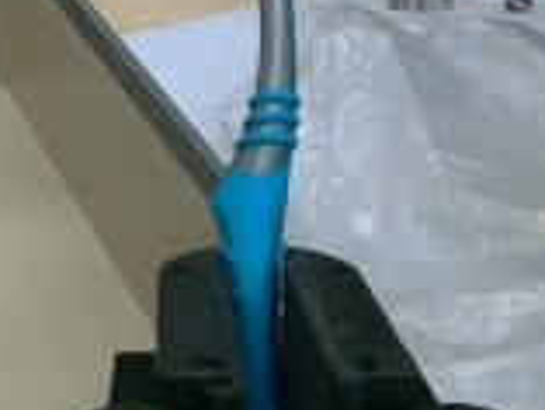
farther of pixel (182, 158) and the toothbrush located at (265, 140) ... Pixel (182, 158)
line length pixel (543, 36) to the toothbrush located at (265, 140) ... 29.5 centimeters
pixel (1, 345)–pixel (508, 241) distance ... 17.7 centimeters
